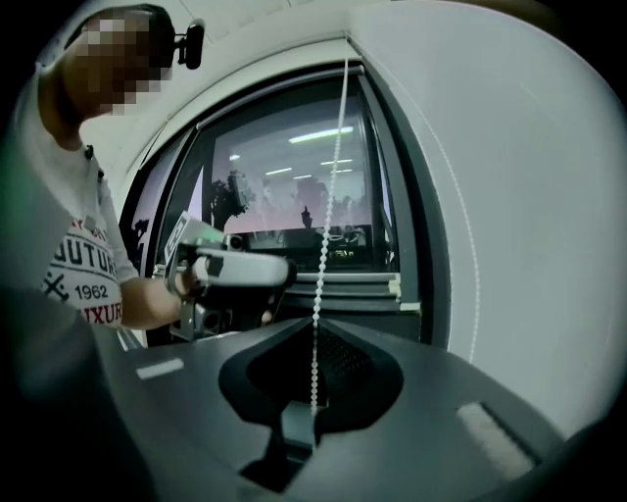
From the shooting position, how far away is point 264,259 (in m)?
0.114

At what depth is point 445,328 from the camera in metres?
0.158

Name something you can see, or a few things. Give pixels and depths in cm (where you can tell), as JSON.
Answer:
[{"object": "chain", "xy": [330, 197]}, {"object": "window", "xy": [285, 177]}, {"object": "pale rail", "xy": [350, 276], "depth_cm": 24.6}, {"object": "white wall", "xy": [509, 217]}]

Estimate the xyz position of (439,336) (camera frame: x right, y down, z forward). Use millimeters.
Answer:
(179, 131, 158)

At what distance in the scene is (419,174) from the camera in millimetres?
206

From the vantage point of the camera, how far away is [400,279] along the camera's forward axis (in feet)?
0.702

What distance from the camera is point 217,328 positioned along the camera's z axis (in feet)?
0.484

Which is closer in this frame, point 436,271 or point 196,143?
point 436,271

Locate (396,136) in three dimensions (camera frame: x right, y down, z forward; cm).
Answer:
(17.2, -23.9, 25.1)

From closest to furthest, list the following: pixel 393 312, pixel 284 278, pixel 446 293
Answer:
pixel 284 278, pixel 446 293, pixel 393 312

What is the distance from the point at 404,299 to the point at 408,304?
0.011m

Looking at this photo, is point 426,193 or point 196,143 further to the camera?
point 196,143

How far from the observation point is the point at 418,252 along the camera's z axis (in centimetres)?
21.4

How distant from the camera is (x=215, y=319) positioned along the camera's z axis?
142 mm

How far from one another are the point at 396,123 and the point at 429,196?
0.191m

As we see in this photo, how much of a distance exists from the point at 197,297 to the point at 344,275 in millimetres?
216

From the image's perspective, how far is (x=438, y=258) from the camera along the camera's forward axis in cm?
17.9

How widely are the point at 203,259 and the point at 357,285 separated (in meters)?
0.222
